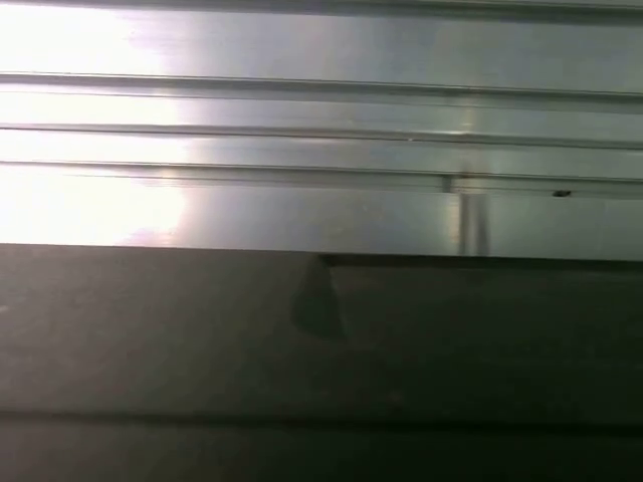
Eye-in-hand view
What distance separates point column 481, row 238 from the camera? Tell me briefly.
The estimated depth of point column 481, row 238 from the camera is 19.5cm.
Range to point column 173, row 124? Tell me briefly.
Point column 173, row 124 sits 18.5cm from the camera.
For the log: distance between point column 159, row 97 and point column 439, row 102? Tell me briefly.
The straight-line distance between point column 159, row 97 and point column 439, row 102 is 13.0cm.
